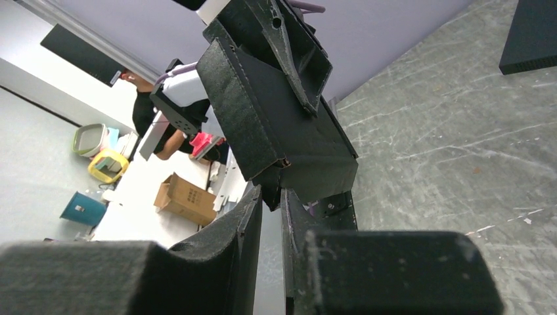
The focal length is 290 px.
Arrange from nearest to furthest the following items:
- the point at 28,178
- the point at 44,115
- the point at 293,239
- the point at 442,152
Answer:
the point at 293,239 < the point at 442,152 < the point at 28,178 < the point at 44,115

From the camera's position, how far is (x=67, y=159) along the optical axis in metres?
2.810

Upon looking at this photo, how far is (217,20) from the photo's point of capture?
247 millimetres

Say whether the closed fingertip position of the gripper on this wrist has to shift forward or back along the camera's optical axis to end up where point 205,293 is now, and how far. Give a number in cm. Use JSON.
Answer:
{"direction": "back", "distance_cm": 9.7}

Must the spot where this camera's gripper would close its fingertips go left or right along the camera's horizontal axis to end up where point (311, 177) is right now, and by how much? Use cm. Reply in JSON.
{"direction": "right", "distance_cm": 2.3}

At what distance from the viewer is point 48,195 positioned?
8.346 ft

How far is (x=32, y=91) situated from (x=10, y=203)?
113.3cm

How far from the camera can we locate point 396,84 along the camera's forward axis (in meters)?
0.708

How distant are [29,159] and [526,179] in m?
3.458

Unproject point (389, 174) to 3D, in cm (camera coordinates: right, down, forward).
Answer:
(21.7, 3.7, 58.4)

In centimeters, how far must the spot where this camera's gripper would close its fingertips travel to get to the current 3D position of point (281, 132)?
3.5

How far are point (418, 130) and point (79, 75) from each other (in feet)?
11.353

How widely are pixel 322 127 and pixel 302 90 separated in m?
0.031

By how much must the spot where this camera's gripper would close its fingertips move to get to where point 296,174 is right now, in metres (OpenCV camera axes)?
(0.013, -0.008, 0.012)

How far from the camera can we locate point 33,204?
244.1cm

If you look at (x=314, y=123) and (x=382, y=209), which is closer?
(x=314, y=123)

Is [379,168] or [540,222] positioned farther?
[379,168]

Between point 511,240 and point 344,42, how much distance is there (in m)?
0.574

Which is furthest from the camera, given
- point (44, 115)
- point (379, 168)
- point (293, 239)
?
point (44, 115)

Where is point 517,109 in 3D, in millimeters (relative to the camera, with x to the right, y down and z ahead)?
(379, -75, 457)

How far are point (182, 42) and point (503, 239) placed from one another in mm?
790

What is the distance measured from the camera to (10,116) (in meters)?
2.654

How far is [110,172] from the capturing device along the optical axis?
9.424 feet

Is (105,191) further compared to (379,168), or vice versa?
(105,191)

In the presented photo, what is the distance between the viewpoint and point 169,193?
2.762 metres

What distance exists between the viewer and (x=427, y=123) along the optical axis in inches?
22.66

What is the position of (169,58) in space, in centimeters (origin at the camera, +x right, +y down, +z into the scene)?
(-31.1, -26.8, 77.4)
